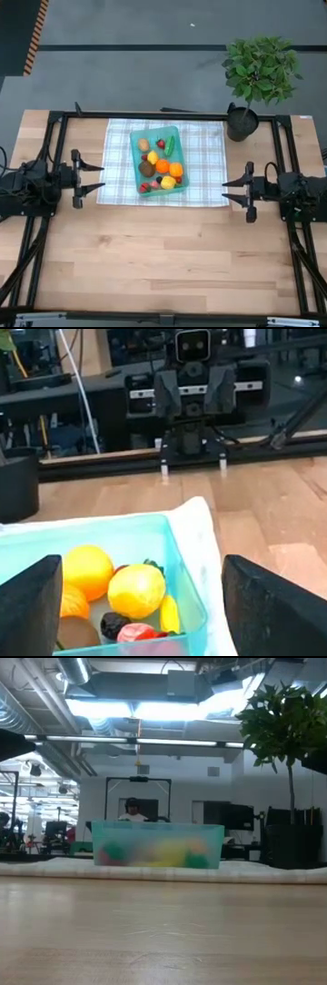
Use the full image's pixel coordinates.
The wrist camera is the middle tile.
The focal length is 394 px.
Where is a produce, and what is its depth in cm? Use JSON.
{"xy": [111, 587], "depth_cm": 33.6}
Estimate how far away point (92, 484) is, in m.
0.74
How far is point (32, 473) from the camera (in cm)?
62.1
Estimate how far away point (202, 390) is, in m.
0.52
